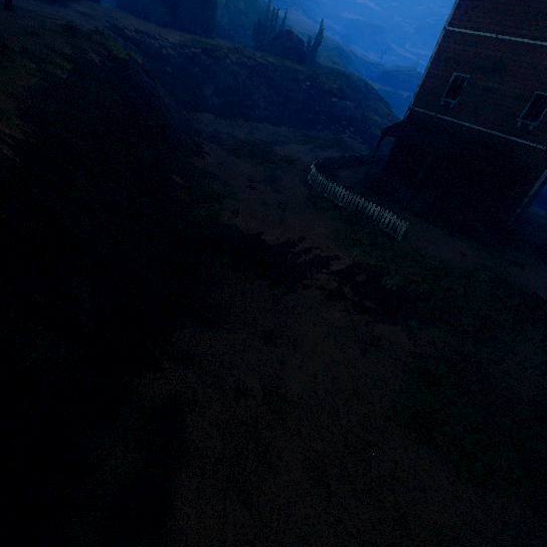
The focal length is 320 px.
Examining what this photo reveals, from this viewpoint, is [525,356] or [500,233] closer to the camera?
[525,356]

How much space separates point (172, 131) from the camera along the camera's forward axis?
17.0m

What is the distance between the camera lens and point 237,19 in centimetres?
5303

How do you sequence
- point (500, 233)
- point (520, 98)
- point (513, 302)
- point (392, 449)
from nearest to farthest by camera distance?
point (392, 449), point (513, 302), point (520, 98), point (500, 233)

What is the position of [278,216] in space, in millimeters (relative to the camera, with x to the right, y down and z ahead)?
(196, -2794, 15677)

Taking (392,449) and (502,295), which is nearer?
(392,449)

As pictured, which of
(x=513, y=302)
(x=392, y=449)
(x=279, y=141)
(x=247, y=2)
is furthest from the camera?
(x=247, y=2)

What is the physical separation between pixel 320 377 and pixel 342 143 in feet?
90.7

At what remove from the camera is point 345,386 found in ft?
35.7

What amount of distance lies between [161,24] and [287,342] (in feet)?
131

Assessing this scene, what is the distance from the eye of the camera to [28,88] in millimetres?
9921

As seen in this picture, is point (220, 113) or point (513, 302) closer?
point (513, 302)

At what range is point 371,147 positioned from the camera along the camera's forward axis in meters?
34.3

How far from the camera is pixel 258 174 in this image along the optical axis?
19.4 m

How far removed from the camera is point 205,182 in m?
16.1

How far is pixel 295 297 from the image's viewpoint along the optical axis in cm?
1335

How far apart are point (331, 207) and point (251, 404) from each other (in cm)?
1190

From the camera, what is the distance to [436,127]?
1914cm

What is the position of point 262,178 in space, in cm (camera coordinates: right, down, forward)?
(-66, -570, 1905)

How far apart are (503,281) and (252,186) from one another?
43.4 feet

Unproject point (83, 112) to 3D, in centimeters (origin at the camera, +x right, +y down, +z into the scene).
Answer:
(-686, -584, 1108)

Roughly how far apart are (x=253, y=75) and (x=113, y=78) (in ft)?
67.6

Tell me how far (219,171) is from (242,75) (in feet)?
59.4
